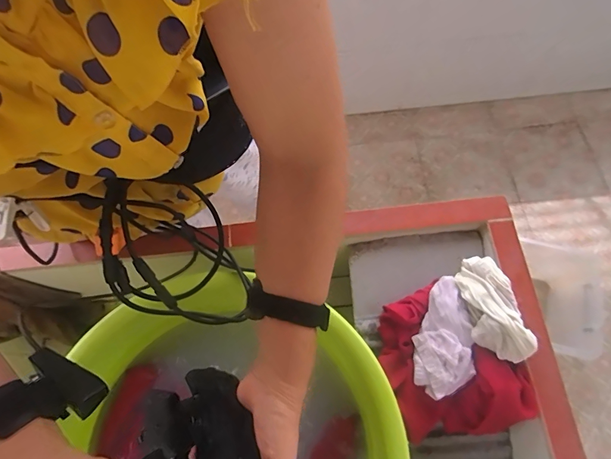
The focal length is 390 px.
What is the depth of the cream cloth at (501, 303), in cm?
45.2
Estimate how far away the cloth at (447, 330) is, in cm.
46.6
